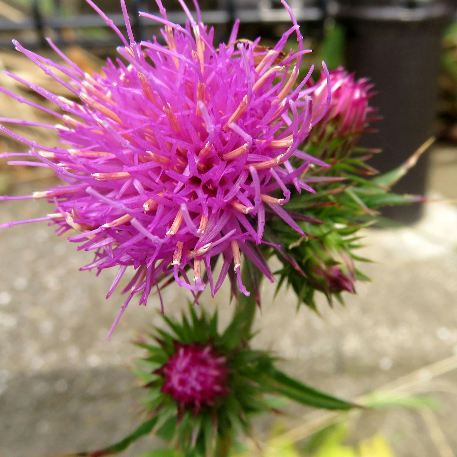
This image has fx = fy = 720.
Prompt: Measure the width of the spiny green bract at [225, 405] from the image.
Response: 2.0 centimeters

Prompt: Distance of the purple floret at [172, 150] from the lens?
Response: 8.1 centimeters

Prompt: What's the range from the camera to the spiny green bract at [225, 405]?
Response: 9.6 centimeters

